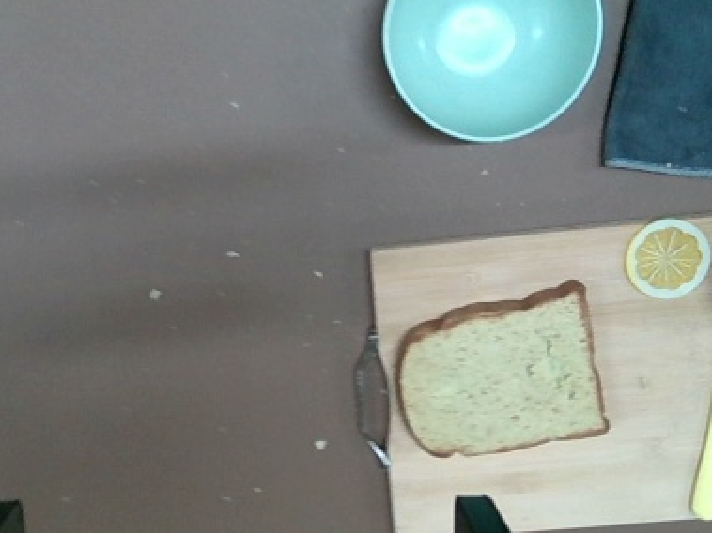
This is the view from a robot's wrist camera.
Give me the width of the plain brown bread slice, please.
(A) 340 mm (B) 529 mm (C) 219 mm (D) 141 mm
(D) 141 mm
